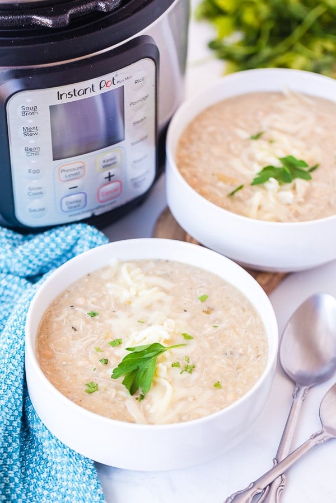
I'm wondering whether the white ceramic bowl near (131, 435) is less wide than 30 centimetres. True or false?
true
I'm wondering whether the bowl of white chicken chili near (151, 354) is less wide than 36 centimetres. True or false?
true
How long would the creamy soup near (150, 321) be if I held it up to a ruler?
I'd guess 13.7 centimetres.
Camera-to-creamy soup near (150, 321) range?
About 66.9 centimetres from the camera.
